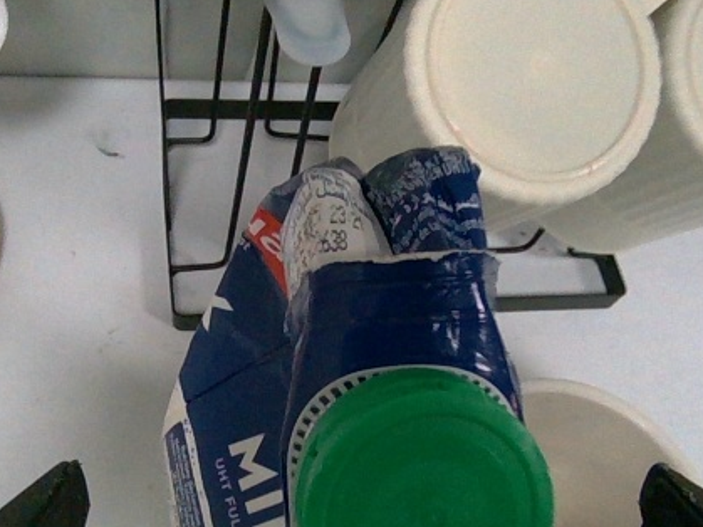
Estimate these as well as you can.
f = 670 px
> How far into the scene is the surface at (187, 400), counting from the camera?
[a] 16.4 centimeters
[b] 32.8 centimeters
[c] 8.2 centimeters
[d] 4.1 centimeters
a
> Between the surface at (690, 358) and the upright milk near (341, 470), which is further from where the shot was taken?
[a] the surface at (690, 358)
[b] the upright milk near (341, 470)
a
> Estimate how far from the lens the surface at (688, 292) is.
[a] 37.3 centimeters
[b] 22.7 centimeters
a
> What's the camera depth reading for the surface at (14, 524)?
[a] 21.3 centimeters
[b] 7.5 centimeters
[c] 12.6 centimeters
b
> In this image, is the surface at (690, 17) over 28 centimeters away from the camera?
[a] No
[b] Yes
a
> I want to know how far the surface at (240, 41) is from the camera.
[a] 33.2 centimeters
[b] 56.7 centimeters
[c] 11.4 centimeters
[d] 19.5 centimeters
a
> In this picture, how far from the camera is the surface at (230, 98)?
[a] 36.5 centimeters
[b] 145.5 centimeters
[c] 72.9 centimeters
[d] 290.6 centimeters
a
